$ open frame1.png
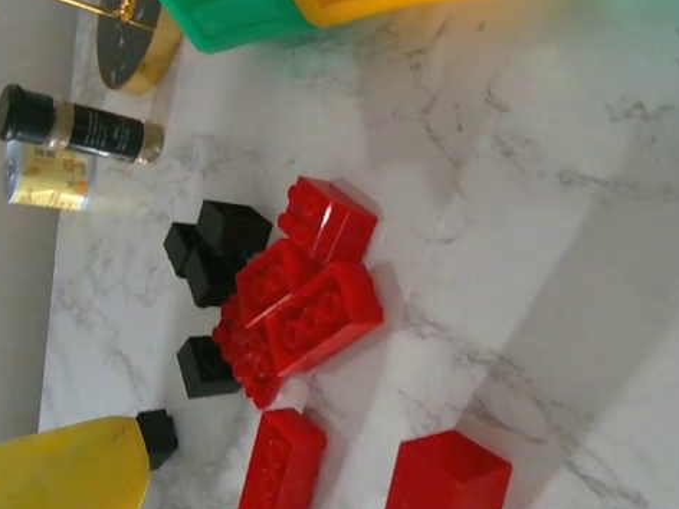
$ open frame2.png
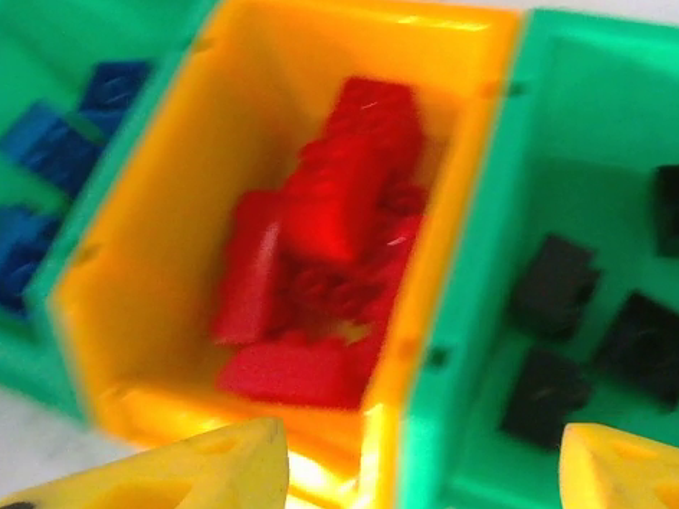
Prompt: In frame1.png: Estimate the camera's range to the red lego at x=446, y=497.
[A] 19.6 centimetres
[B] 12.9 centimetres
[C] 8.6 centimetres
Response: A

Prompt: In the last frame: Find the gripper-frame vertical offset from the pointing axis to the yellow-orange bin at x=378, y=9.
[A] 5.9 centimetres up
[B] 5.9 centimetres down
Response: A

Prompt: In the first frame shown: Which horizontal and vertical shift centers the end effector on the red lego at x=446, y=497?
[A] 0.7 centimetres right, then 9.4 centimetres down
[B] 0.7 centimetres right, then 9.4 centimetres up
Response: A

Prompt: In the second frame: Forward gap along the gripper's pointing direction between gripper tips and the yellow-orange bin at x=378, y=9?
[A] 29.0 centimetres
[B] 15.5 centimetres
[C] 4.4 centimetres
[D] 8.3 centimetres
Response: B

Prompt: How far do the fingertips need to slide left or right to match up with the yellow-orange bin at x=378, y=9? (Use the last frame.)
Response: 1.8 centimetres left

